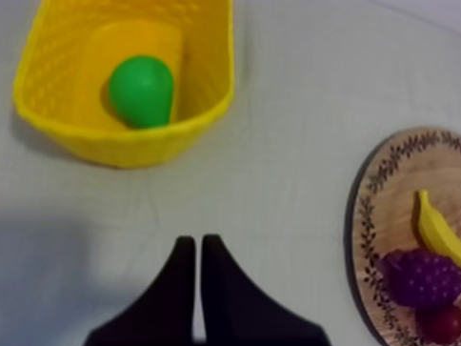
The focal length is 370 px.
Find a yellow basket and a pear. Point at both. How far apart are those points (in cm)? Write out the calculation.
Yellow basket: at (123, 152), depth ≈ 32.3 cm
Pear: at (141, 90), depth ≈ 35.8 cm
Offset in the image plane ≈ 6.7 cm
Depth offset = 35.8 − 32.3 = 3.5 cm
Distance = √(offset in the image plane² + depth offset²) = √(6.7² + 3.5²) = 7.6 cm
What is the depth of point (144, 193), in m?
0.39
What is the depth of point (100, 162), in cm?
36.6
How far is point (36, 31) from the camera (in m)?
0.30
